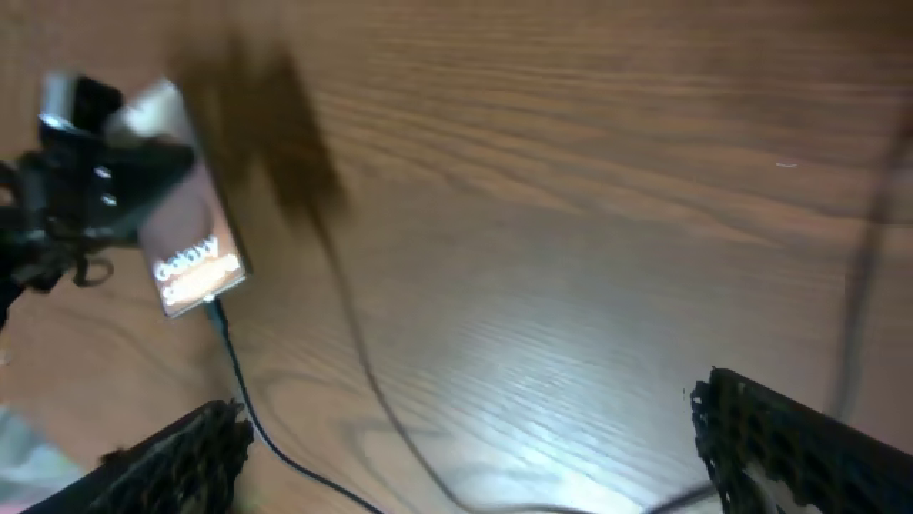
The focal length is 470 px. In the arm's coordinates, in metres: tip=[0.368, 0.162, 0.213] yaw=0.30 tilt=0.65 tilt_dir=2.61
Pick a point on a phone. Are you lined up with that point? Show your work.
Phone: at (189, 240)
Going straight down, the gripper lands at: (613, 322)
Offset right in the image ≈ -0.272 m
Offset up in the image ≈ 0.052 m
Image right, in the arm's axes = (cos(yaw), sin(yaw)) = (cos(0.30), sin(0.30)) = (0.955, 0.296)
Image up, in the arm's axes = (-sin(yaw), cos(yaw)) = (-0.296, 0.955)
Move = offset right · image right + offset up · image up = -0.272 · (0.955, 0.296) + 0.052 · (-0.296, 0.955) = (-0.275, -0.031) m
Target = tip + move = (0.368, 0.162) + (-0.275, -0.031) = (0.093, 0.131) m
Distance to move = √((-0.275)² + (-0.031)²) = 0.277 m
Lined up (within 0.02 m)? 0.277 ≥ 0.02, so no
